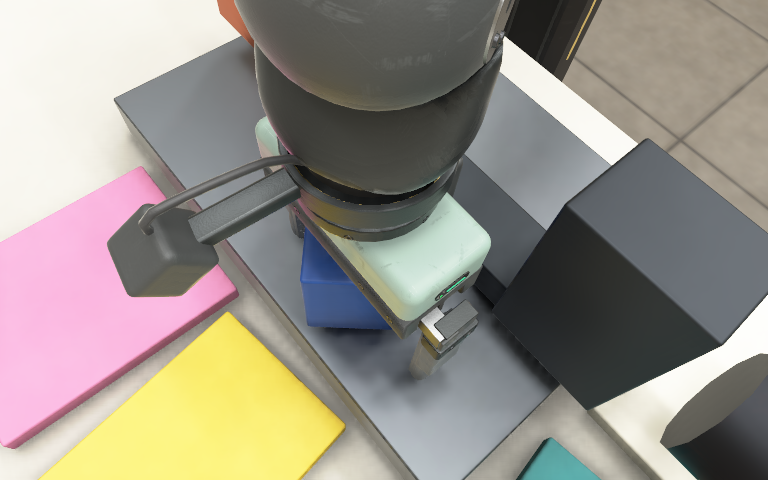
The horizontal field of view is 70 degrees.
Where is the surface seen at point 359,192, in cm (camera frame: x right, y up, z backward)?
(-0.9, 1.7, -19.3)

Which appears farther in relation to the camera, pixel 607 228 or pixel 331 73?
pixel 607 228

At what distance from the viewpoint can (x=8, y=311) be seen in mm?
356

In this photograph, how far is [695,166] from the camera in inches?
61.46

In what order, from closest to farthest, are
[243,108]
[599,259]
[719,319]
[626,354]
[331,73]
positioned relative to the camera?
[331,73] → [719,319] → [599,259] → [626,354] → [243,108]

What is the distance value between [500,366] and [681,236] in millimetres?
143

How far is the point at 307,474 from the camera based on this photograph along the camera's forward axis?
33.6cm

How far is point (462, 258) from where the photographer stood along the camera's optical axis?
8.62 inches

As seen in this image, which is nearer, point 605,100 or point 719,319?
point 719,319

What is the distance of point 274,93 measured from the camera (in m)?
0.18

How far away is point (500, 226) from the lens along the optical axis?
34.3cm

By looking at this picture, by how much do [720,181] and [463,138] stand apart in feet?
5.44

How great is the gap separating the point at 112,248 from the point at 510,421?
0.779 ft

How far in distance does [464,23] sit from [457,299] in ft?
0.82

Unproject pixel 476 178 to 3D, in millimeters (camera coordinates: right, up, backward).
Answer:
(60, 40, -359)

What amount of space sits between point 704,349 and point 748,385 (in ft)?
0.20

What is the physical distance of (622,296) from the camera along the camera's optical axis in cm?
23.6

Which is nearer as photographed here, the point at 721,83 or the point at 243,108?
the point at 243,108

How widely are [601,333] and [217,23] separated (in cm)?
43.4

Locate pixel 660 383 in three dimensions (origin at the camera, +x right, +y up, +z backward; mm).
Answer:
(183, -95, -364)

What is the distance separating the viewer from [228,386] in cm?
34.4

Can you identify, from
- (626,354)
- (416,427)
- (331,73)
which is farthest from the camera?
(416,427)

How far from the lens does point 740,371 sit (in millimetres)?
279
